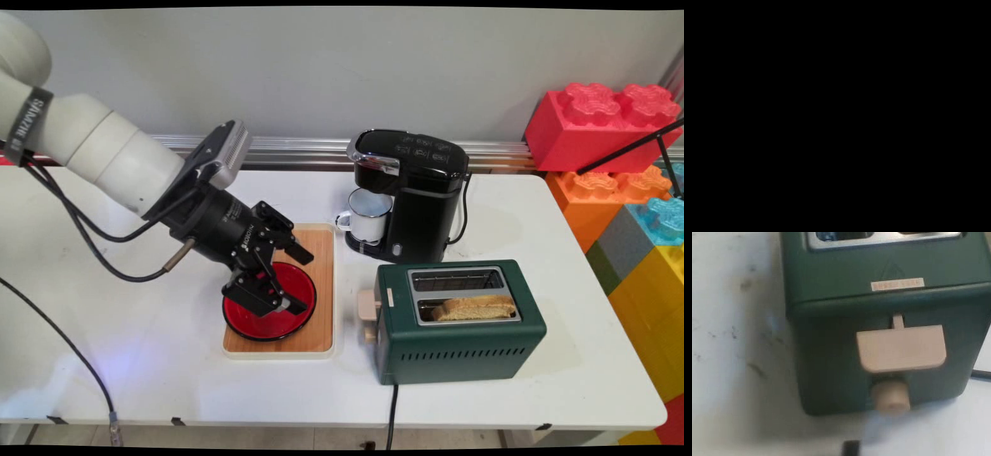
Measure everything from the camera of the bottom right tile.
> the knob located at <890, 394> broader than 10 millimeters
yes
> From the camera's point of view, is the toaster located at <848, 329> or the knob located at <890, 394> farther away? Tell me briefly.
The knob, it's more distant.
